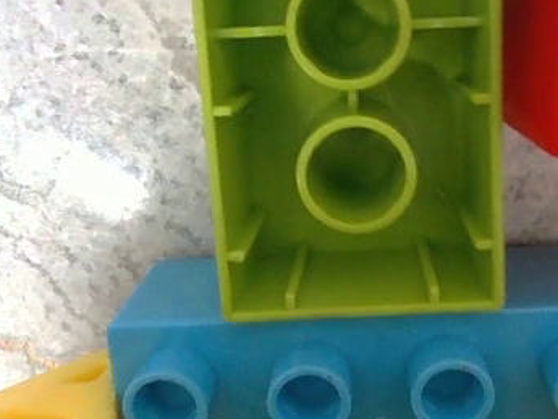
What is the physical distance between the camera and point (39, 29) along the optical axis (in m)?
0.090

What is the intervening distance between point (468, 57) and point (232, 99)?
0.092ft

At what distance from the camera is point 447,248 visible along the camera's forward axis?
83 millimetres

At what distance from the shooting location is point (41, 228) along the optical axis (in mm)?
99

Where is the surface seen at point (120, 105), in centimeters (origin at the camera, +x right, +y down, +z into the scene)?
(-2.2, -1.5, 9.2)

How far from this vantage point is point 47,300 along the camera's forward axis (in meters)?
0.102

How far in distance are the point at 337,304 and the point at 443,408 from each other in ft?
0.059

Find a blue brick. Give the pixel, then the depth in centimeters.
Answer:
(377,376), 7.6 centimeters

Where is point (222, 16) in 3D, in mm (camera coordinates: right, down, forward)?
(-6, -22, 70)

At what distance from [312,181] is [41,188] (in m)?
0.045

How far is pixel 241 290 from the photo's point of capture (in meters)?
0.077

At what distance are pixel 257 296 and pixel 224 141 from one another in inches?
0.74

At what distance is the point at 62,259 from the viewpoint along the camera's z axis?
100mm

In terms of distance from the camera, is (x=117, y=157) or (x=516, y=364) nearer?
(x=516, y=364)

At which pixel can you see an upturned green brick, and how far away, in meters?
(338, 28), 0.078 meters

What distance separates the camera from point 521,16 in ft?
0.211

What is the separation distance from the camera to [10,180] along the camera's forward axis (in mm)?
97

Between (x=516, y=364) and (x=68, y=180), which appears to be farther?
(x=68, y=180)
